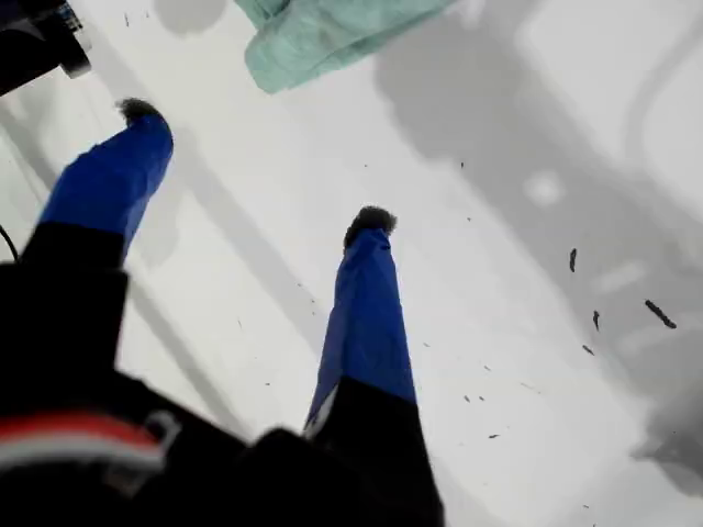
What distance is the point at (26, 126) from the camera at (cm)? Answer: 44.9 cm.
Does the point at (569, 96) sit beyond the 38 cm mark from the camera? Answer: No.
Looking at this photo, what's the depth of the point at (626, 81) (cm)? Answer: 20.5 cm.
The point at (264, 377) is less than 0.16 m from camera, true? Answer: No.
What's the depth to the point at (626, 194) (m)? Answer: 0.220 m.
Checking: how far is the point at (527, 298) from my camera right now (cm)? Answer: 26.2 cm.
